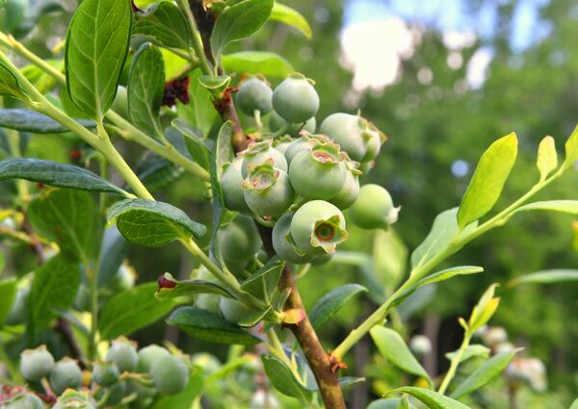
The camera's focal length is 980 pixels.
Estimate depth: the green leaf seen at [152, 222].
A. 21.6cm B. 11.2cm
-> A. 21.6cm
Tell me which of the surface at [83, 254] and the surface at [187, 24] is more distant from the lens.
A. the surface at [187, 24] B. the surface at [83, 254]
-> B. the surface at [83, 254]
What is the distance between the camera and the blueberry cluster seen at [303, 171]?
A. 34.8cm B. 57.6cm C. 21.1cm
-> C. 21.1cm
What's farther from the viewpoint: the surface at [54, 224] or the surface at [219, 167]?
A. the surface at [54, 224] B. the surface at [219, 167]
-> A. the surface at [54, 224]
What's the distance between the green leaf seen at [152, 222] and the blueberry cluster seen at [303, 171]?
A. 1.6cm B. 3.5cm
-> B. 3.5cm
